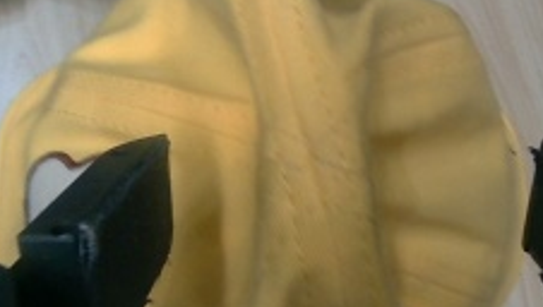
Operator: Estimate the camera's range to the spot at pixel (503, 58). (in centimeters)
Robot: About 43.0 cm.
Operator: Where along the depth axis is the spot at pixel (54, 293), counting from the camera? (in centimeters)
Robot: About 6.8 cm.
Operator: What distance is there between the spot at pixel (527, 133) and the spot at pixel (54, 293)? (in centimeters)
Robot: About 42.8 cm.
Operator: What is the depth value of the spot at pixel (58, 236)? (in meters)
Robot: About 0.066 m.
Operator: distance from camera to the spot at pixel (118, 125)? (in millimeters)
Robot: About 121 mm.
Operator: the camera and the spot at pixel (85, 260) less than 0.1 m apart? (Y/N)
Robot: Y.
